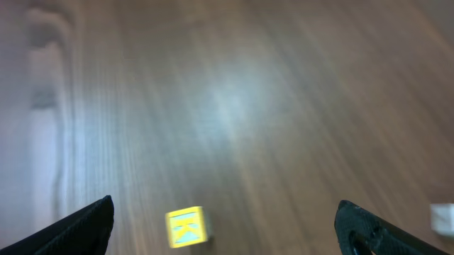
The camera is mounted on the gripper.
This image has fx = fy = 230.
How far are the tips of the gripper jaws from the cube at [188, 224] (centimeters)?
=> ~12 centimetres
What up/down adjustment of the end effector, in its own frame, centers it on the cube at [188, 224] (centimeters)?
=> 9 centimetres down
